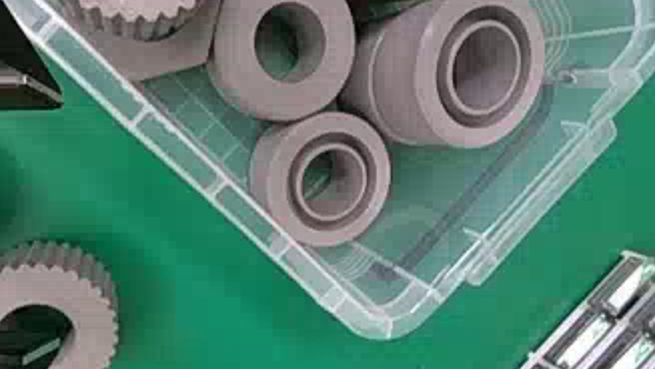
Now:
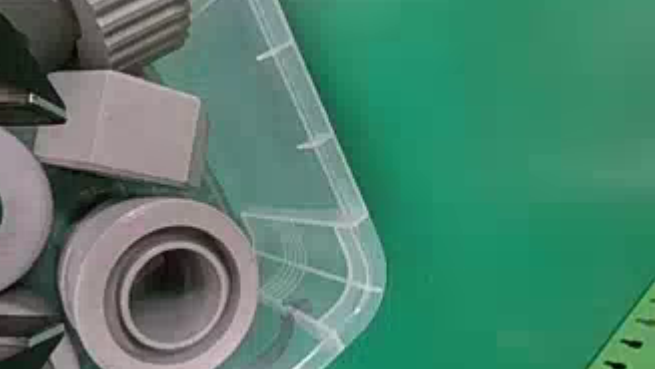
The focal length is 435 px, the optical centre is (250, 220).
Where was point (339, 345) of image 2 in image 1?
[637, 82]
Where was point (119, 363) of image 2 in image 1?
[447, 131]
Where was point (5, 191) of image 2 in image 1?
[321, 21]
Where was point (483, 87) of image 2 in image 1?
out of view
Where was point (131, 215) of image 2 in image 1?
[446, 5]
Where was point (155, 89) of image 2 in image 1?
out of view
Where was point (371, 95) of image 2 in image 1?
out of view
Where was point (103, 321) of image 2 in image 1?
[435, 98]
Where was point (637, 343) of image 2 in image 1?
out of view
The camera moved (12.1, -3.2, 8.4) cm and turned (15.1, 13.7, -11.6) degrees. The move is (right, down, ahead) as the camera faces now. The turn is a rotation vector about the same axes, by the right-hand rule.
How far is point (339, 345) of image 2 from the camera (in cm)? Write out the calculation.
In image 1: (637, 82)
Lens distortion: too large to triangulate
Depth ~ 22.9 cm
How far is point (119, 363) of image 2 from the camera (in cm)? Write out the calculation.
In image 1: (447, 131)
Lens distortion: small
Corrected for the turn = (447, 131) rotated by (-15.1, -13.7, 11.6) degrees = (332, 277)
Parallax in x = 332 - 119 = 213 px
Pixels from centre = 332 - 250 = 82 px
Depth = (focal length * move right - pixels from centre * move ahead) / parallax = (435 * 12.1 - 82 * 8.4) / 213 = (5263.5 - 688.8) / 213 = 4574.7 / 213 = 21.5 cm
